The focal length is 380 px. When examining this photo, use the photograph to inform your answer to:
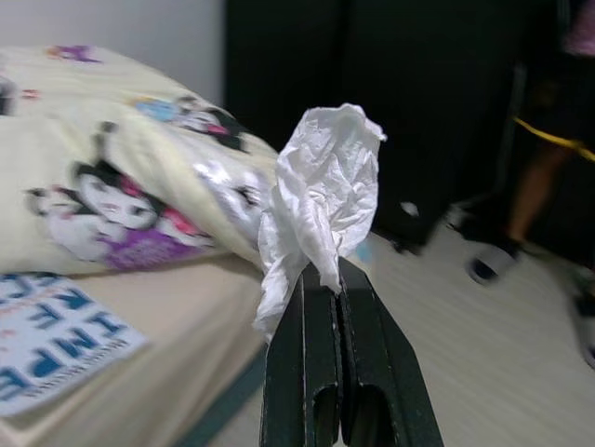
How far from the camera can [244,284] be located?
0.59 m

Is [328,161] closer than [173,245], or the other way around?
[328,161]

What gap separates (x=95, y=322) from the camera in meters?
0.48

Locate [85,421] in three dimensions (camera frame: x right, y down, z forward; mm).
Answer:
(-240, 229, 431)

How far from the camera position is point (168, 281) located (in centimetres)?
55.3

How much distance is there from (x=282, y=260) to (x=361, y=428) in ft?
0.18

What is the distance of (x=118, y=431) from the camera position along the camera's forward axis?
1.553 ft

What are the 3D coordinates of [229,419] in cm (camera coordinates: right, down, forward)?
(-15.8, 46.4, 87.8)

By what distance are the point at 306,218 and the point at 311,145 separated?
0.102 ft

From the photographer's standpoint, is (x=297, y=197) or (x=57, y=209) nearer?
(x=297, y=197)

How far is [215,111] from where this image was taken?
2.920ft

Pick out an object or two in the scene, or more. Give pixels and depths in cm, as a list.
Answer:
- crumpled white tissue (321, 191): 11.9 cm

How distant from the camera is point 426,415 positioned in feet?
0.20

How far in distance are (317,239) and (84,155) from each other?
587 millimetres

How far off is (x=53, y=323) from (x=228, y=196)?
0.863ft

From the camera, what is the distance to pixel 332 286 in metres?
0.08

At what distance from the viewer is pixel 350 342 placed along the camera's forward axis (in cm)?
7.1

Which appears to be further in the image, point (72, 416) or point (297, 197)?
point (72, 416)
